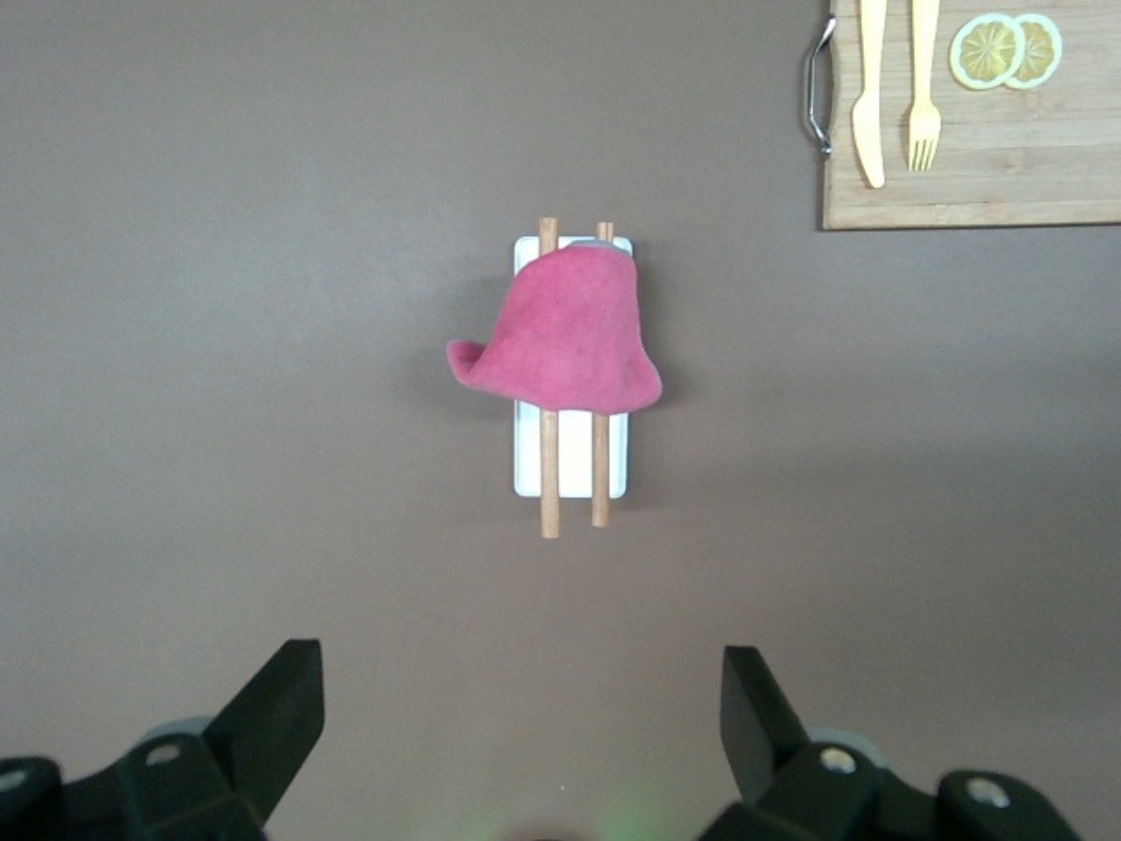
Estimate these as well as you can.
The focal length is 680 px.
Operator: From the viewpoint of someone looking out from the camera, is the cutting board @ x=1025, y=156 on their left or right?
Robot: right
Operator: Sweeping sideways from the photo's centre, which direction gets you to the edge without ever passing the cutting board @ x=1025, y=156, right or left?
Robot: left
